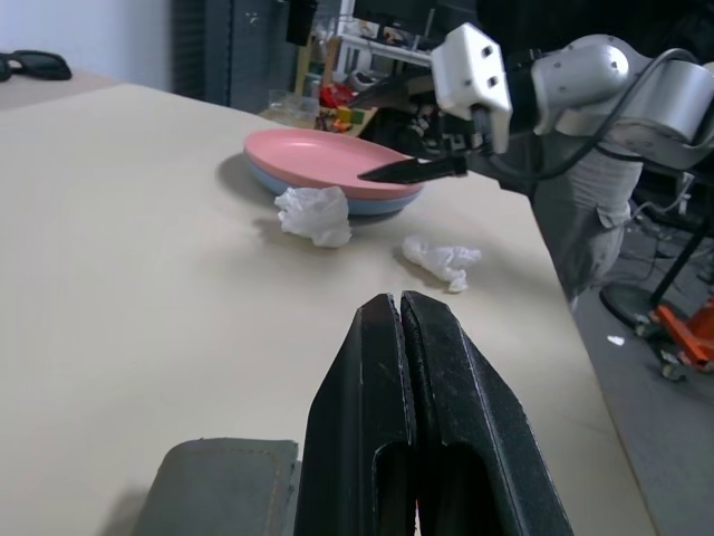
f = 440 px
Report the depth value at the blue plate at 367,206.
41.1 cm

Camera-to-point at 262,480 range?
14.9 cm

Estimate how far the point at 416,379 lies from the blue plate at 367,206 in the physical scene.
35.1 cm

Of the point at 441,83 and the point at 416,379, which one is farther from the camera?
The point at 441,83

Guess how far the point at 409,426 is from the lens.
6.0 cm

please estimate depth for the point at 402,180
35.0 cm

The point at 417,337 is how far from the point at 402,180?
28.9 cm

